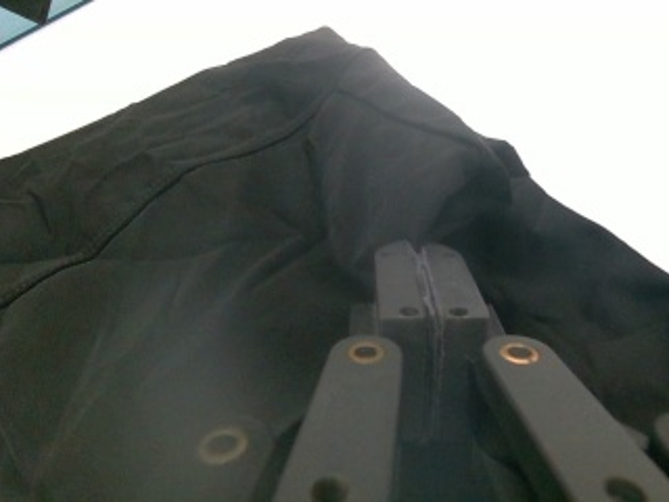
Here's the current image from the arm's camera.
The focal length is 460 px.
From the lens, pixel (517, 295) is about 131 millimetres away.
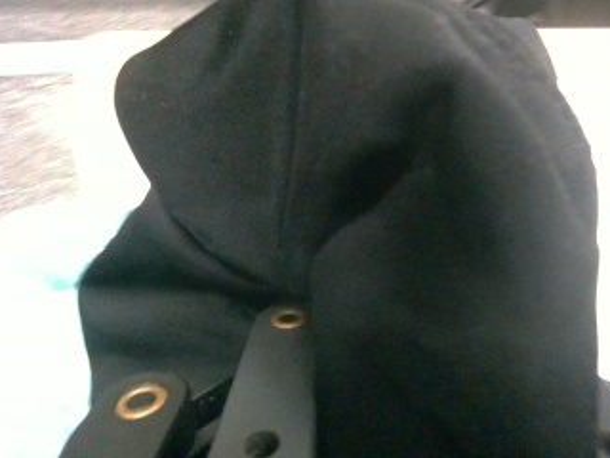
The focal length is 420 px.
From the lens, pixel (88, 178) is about 333 millimetres away.
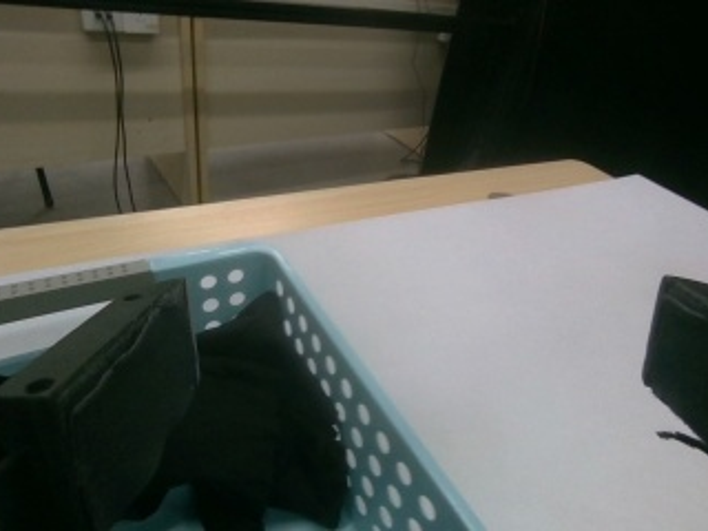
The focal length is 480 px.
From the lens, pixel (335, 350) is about 214 millimetres away.
